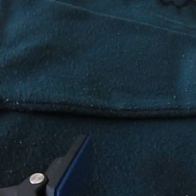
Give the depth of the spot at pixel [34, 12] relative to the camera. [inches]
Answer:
~8.7 inches
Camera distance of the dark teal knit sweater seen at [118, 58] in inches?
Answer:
~8.5 inches
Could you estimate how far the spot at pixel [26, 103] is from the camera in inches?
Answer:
~6.3 inches
